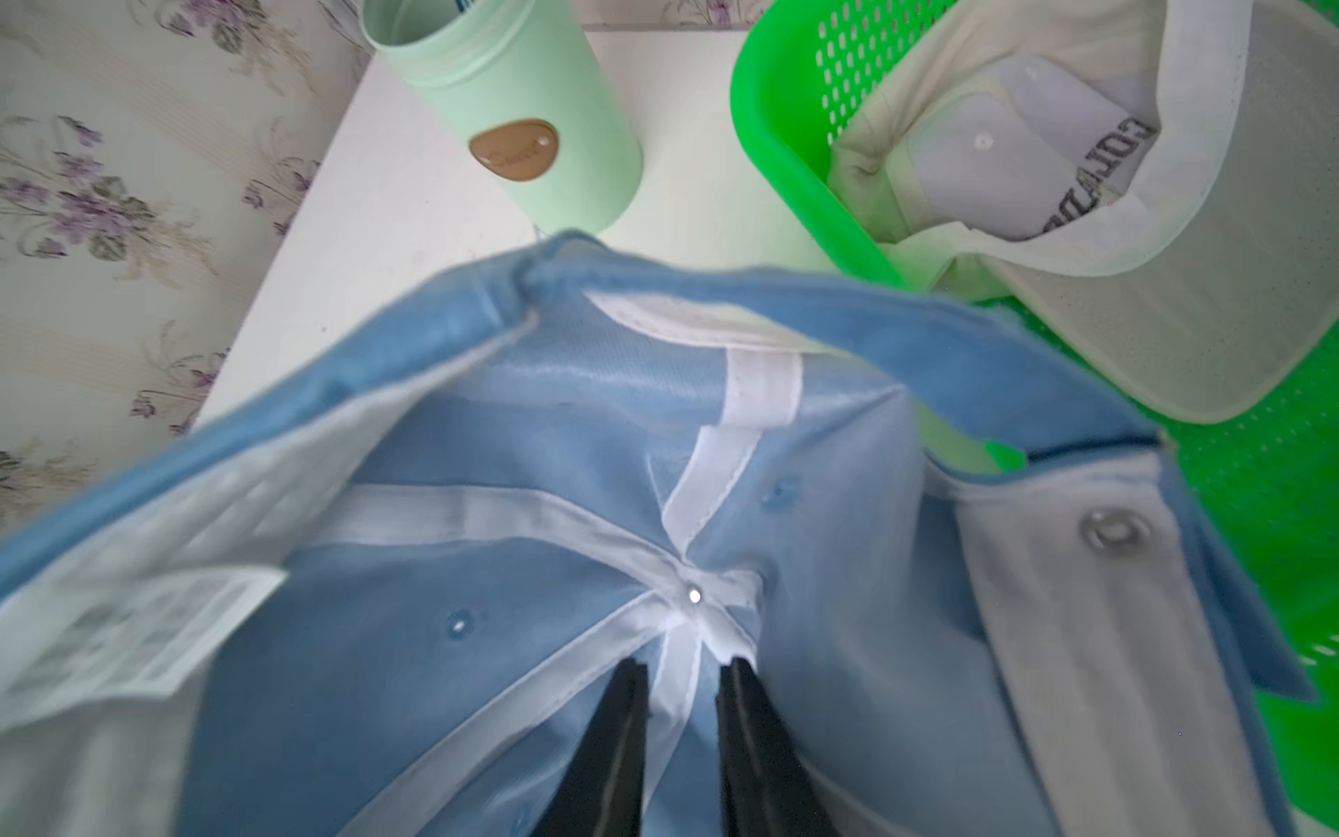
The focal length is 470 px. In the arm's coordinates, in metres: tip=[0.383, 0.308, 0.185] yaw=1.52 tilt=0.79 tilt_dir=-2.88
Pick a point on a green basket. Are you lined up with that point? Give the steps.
Green basket: at (820, 54)
Spot straight below the gripper: (773, 604)
Error right in the image ≈ 0.047 m
Error up in the image ≈ 0.272 m
Image right, in the arm's axes = (cos(yaw), sin(yaw)) = (cos(1.52), sin(1.52)) = (0.051, 0.999)
Image up, in the arm's axes = (-sin(yaw), cos(yaw)) = (-0.999, 0.051)
Move = error right × image right + error up × image up = 0.047 × (0.051, 0.999) + 0.272 × (-0.999, 0.051) = (-0.269, 0.061) m
Goal = tip + move = (0.383, 0.308) + (-0.269, 0.061) = (0.114, 0.369) m
Distance to move = √((-0.269)² + 0.061²) = 0.276 m
Lined up (within 0.02 m)? 0.276 ≥ 0.02, so no
